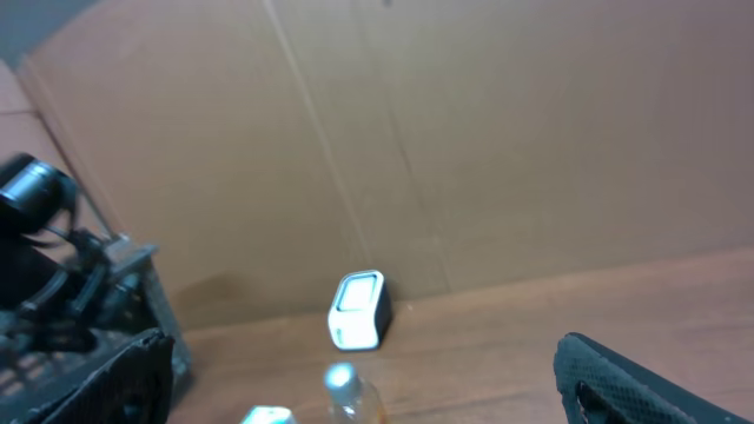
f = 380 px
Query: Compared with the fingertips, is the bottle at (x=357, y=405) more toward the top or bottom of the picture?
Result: The bottle at (x=357, y=405) is closer to the bottom edge than the fingertips.
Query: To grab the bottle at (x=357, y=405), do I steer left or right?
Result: Left.
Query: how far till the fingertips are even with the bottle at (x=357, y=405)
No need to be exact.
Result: Roughly 18 cm ahead of the tips.
